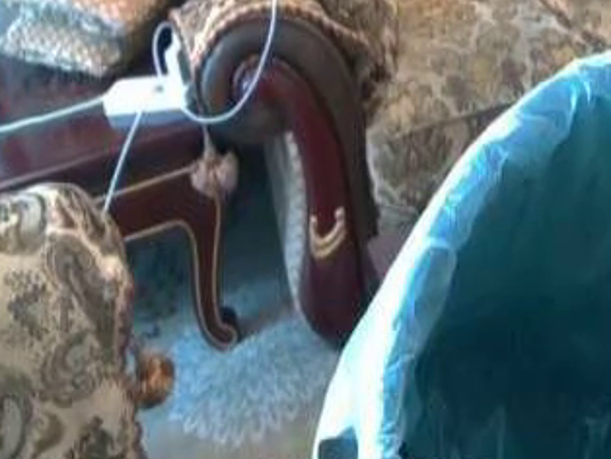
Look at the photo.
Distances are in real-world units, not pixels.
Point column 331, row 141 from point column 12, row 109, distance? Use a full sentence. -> The real-world distance between point column 331, row 141 and point column 12, row 109 is approximately 0.81 metres.
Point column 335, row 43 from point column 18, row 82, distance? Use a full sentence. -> The real-world distance between point column 335, row 43 and point column 18, row 82 is approximately 0.87 metres.
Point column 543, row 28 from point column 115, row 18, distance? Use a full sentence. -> The real-world distance between point column 543, row 28 and point column 115, row 18 is approximately 0.98 metres.
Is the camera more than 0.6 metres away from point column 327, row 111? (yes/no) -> Yes.
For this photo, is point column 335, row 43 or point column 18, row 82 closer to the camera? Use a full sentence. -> Weighing point column 335, row 43 against point column 18, row 82 for camera distance, the nearer is point column 335, row 43.
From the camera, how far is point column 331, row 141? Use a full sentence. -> The z-distance from the camera to point column 331, row 141 is 1.32 metres.
